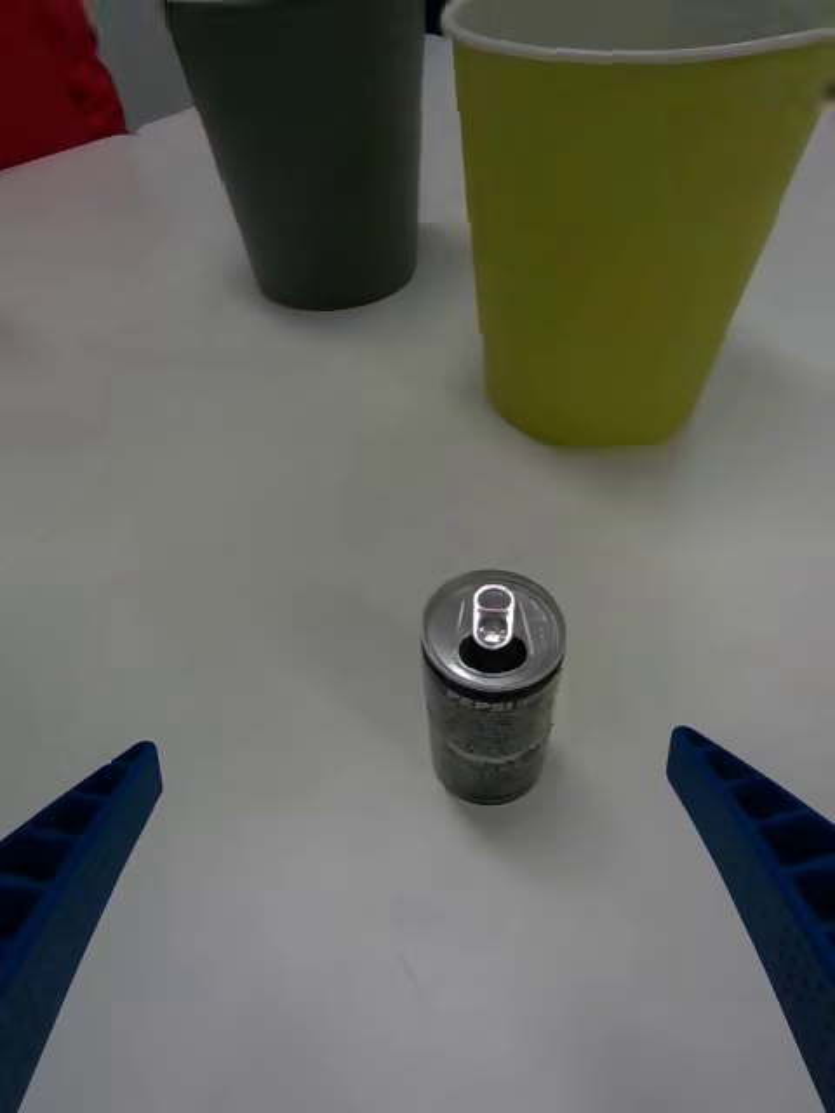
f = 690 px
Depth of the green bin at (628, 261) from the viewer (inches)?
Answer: The camera is 13.8 in from the green bin at (628, 261).
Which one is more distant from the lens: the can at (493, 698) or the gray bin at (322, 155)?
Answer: The gray bin is farther.
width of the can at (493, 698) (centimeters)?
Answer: I'd say 4.9 cm.
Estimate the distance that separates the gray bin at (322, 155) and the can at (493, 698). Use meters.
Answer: Somewhere around 0.458 m.
